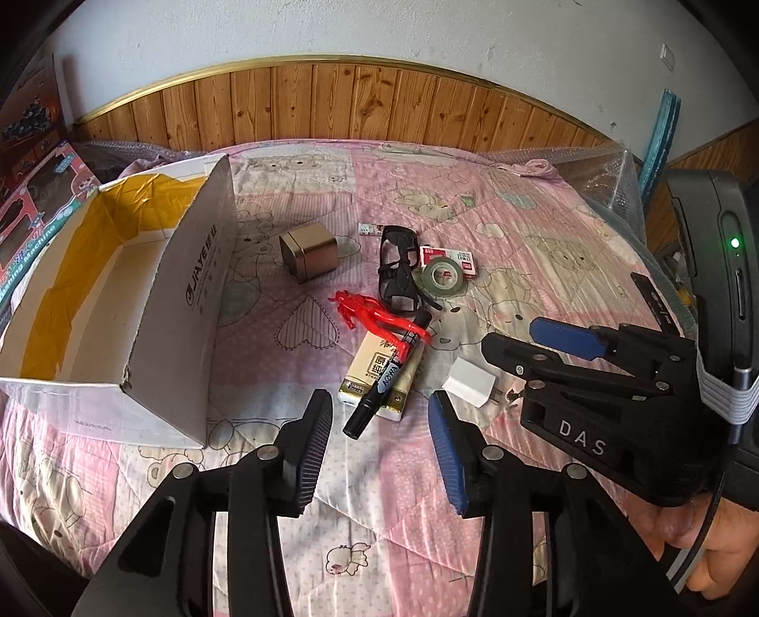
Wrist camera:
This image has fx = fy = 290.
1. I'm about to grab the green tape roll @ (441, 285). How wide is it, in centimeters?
5.1 cm.
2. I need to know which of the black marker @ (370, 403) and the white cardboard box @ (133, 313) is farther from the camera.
The white cardboard box.
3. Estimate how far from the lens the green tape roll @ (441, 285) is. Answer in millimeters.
336 mm.
